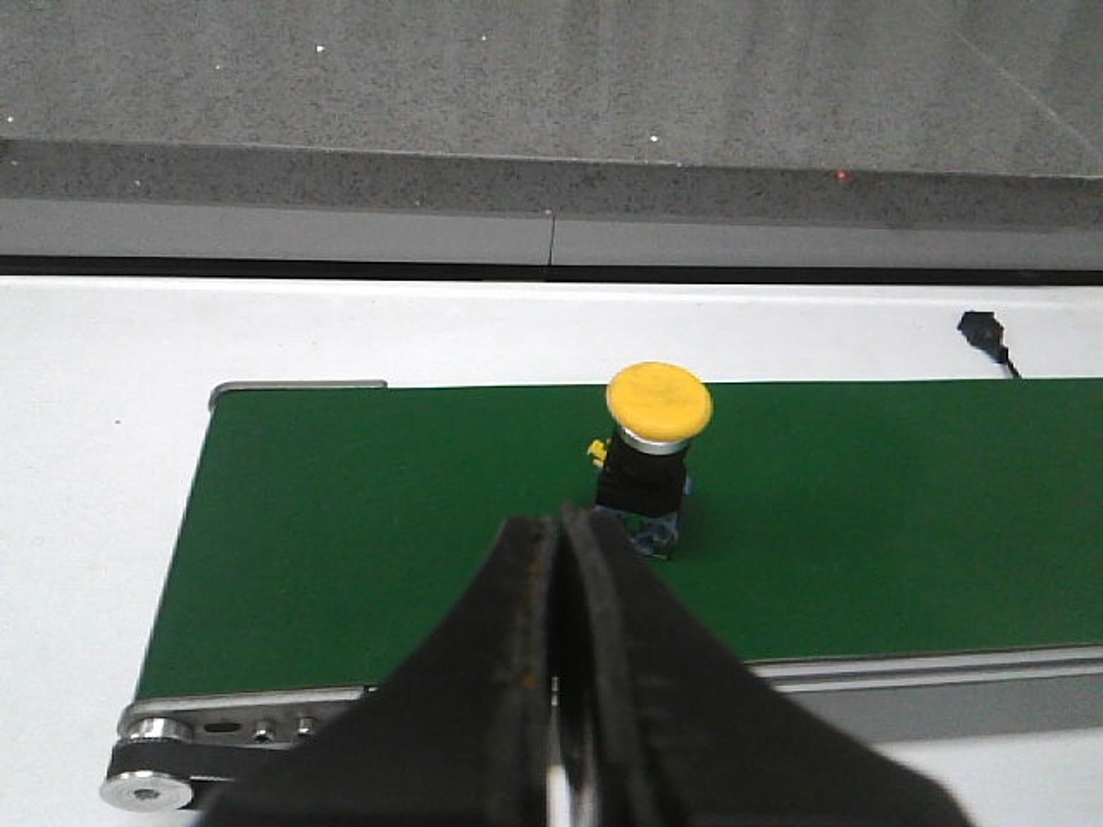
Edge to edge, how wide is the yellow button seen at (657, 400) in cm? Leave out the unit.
3.7
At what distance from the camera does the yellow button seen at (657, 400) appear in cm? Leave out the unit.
30.6
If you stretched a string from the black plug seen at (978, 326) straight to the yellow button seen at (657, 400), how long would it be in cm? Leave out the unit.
37.5
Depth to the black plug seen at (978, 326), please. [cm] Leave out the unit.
58.2
